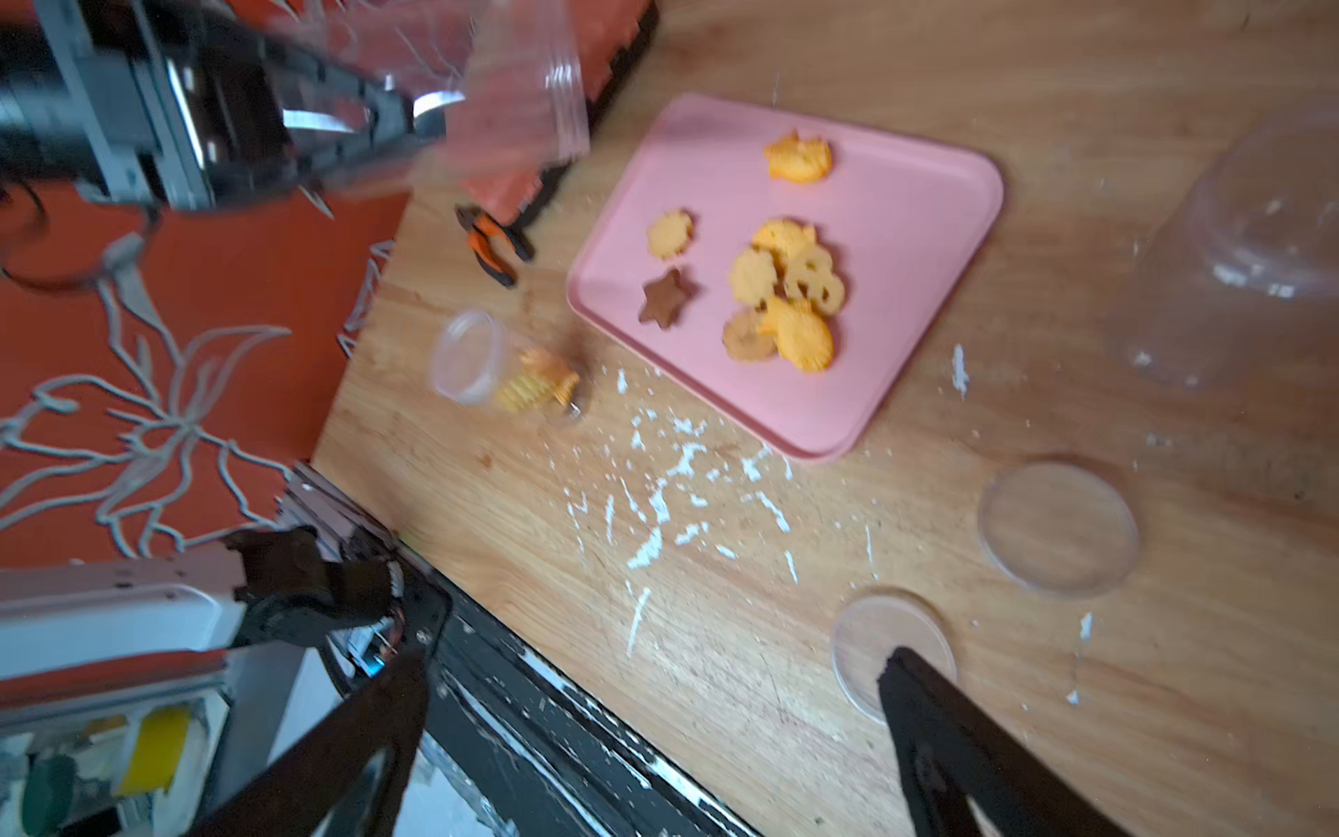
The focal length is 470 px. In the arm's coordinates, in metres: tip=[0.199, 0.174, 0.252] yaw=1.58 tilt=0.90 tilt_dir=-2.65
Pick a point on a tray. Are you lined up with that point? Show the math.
Tray: at (904, 207)
Going straight down, the gripper lands at: (853, 601)
Error right in the image ~ 0.061 m
Error up in the image ~ 0.243 m
Image right, in the arm's axes = (cos(yaw), sin(yaw)) = (cos(1.58), sin(1.58)) = (-0.009, 1.000)
Image up, in the arm's axes = (-sin(yaw), cos(yaw)) = (-1.000, -0.009)
Move = error right * image right + error up * image up = 0.061 * (-0.009, 1.000) + 0.243 * (-1.000, -0.009) = (-0.244, 0.059) m
Goal = tip + move = (0.199, 0.174) + (-0.244, 0.059) = (-0.045, 0.233) m
Distance to move = sqrt((-0.244)**2 + 0.059**2) = 0.251 m
Lined up (within 0.02 m)? 0.251 >= 0.02, so no
